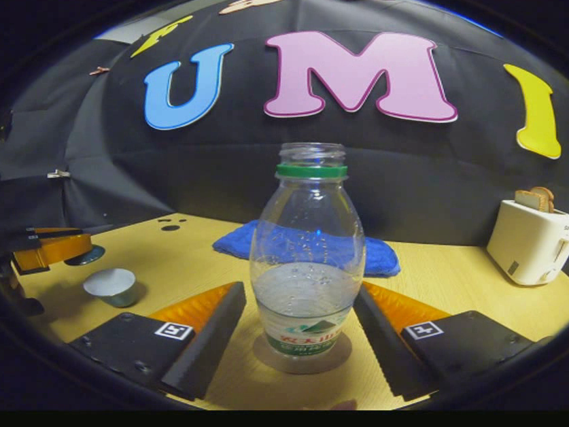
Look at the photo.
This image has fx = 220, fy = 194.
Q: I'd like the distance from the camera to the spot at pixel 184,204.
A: 64.6 centimetres
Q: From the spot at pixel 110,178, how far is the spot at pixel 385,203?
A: 82.6 centimetres
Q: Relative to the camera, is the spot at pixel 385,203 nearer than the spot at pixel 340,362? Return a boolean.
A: False
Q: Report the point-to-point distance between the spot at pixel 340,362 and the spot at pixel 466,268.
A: 36.6 centimetres
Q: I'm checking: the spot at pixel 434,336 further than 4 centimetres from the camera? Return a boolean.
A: True
